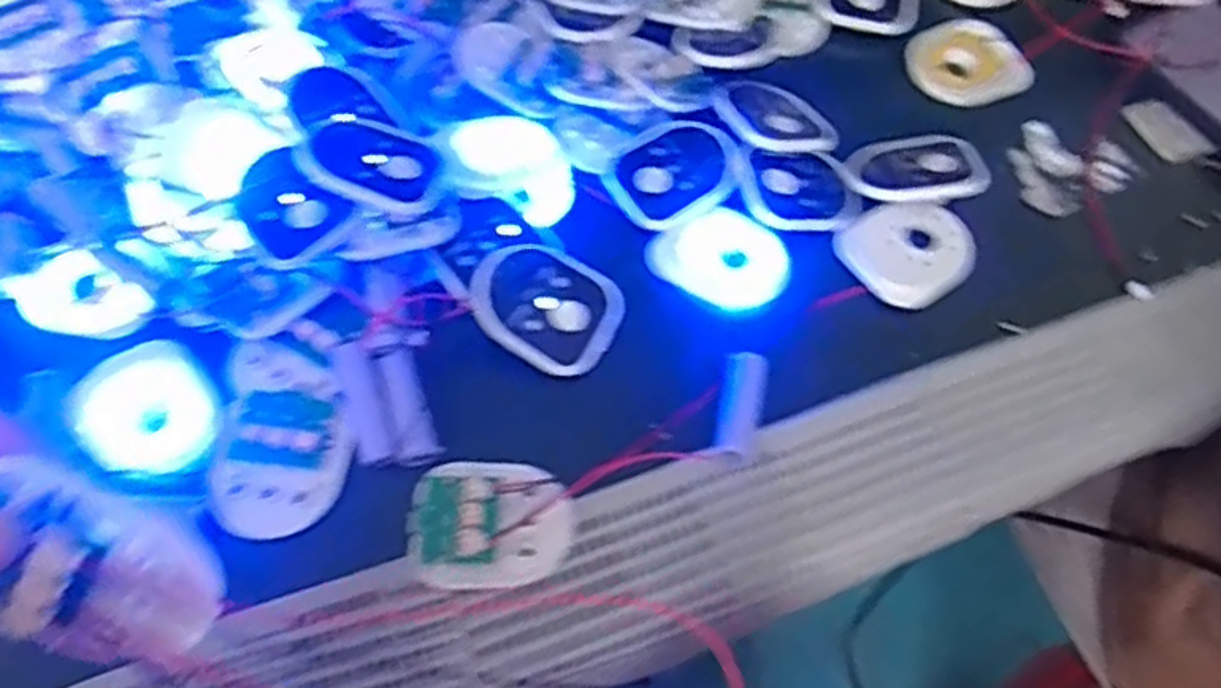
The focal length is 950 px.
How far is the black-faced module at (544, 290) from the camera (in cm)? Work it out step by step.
Opposite edges: (475, 269), (611, 345)
Physical size ≈ 6.6 cm
Size in pixels = √((611 − 475)² + (345 − 269)²) = 156 px
Distance from the camera = focal length × physical size / size in pixels = 950 × 6.6 / 156 = 40.2 cm
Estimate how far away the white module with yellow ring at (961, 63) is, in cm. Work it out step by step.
Opposite edges: (905, 66), (1032, 67)
Physical size ≈ 6.7 cm
Size in pixels = √((1032 − 905)² + (67 − 66)²) = 127 px
Distance from the camera = focal length × physical size / size in pixels = 950 × 6.7 / 127 = 50.1 cm
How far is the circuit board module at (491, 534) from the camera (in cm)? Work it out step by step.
Opposite edges: (406, 525), (576, 525)
Physical size ≈ 6.3 cm
Size in pixels = 576 − 406 = 170 px
Distance from the camera = focal length × physical size / size in pixels = 950 × 6.3 / 170 = 35.2 cm
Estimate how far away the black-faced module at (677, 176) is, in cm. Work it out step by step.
Opposite edges: (613, 200), (732, 140)
Physical size ≈ 6.2 cm
Size in pixels = √((732 − 613)² + (200 − 140)²) = 133 px
Distance from the camera = focal length × physical size / size in pixels = 950 × 6.2 / 133 = 44.3 cm
